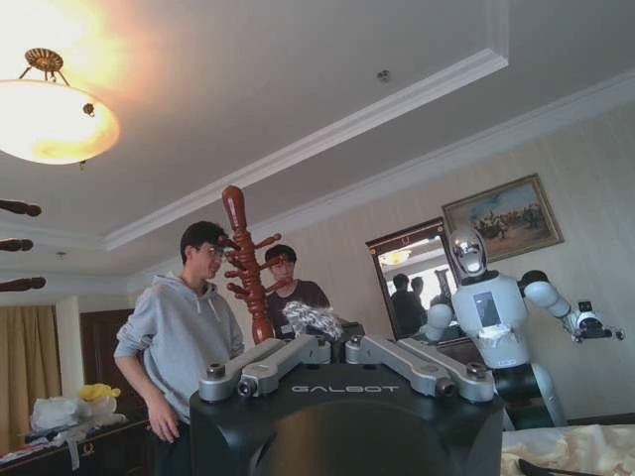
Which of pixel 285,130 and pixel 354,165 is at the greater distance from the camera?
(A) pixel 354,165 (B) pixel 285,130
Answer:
A
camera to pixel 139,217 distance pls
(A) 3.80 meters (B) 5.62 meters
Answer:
A
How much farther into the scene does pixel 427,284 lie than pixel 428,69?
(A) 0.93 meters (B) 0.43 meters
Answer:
A
